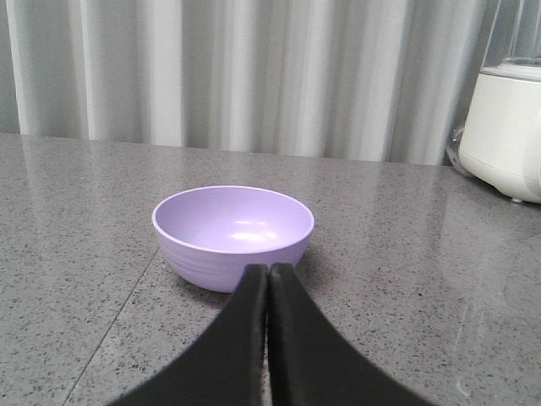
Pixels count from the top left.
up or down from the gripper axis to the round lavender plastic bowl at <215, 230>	down
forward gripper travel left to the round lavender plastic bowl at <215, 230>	26.0 cm
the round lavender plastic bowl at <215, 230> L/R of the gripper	left
